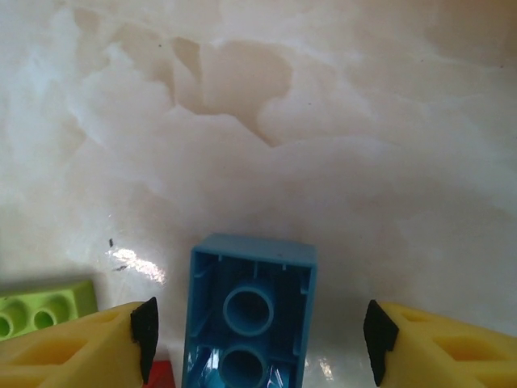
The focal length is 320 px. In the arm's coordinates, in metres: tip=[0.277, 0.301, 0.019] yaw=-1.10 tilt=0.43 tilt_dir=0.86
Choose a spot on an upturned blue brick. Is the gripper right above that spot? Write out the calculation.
Upturned blue brick: pixel (250, 315)
Where the gripper would land: (260, 317)
Gap right in the image ≈ -0.001 m
Gap up in the image ≈ 0.004 m
Image right, in the arm's axes = (cos(yaw), sin(yaw)) = (cos(-1.10), sin(-1.10)) = (0.454, -0.891)
Image up, in the arm's axes = (-sin(yaw), cos(yaw)) = (0.891, 0.454)
Move = gap right × image right + gap up × image up = -0.001 × (0.454, -0.891) + 0.004 × (0.891, 0.454) = (0.003, 0.003) m
New position = tip + move = (0.277, 0.301) + (0.003, 0.003) = (0.280, 0.304) m
Length of the move = √(0.003² + 0.003²) = 0.004 m
Lined up (within 0.02 m)? 0.004 < 0.02, so yes
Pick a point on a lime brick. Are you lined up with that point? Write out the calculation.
Lime brick: pixel (40, 311)
Where the gripper would land: (260, 317)
Gap right in the image ≈ -0.071 m
Gap up in the image ≈ -0.002 m
Image right, in the arm's axes = (cos(yaw), sin(yaw)) = (cos(-1.10), sin(-1.10)) = (0.454, -0.891)
Image up, in the arm's axes = (-sin(yaw), cos(yaw)) = (0.891, 0.454)
Move = gap right × image right + gap up × image up = -0.071 × (0.454, -0.891) + (-0.002) × (0.891, 0.454) = (-0.034, 0.062) m
New position = tip + move = (0.277, 0.301) + (-0.034, 0.062) = (0.243, 0.363) m
Length of the move = √((-0.034)² + 0.062²) = 0.071 m
Lined up (within 0.02 m)? 0.071 ≥ 0.02, so no
